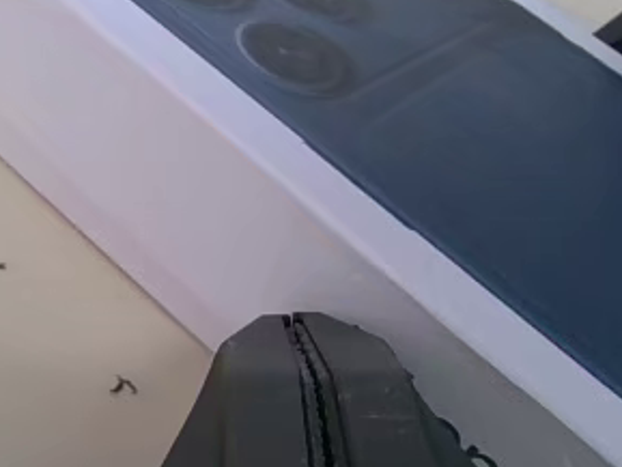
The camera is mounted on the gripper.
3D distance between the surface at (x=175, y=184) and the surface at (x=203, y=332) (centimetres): 2
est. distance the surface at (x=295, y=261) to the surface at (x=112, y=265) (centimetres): 4
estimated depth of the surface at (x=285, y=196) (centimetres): 10
